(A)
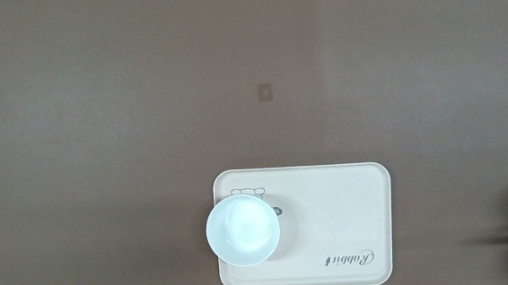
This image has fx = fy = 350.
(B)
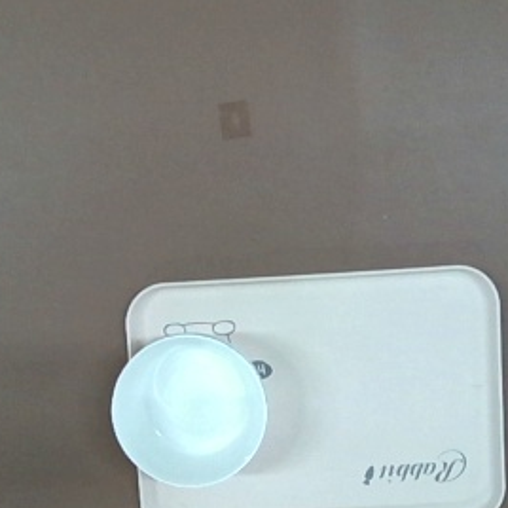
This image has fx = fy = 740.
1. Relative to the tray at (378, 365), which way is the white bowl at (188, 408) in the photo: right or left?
Left
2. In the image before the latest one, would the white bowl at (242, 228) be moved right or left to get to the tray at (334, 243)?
Right
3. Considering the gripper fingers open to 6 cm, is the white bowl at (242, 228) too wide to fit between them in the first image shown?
Yes
